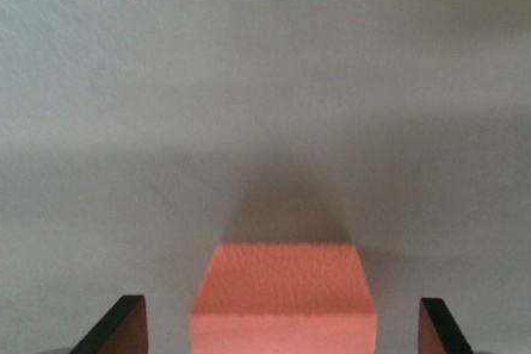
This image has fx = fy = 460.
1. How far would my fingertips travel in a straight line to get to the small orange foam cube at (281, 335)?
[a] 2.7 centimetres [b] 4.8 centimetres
[a] 2.7 centimetres
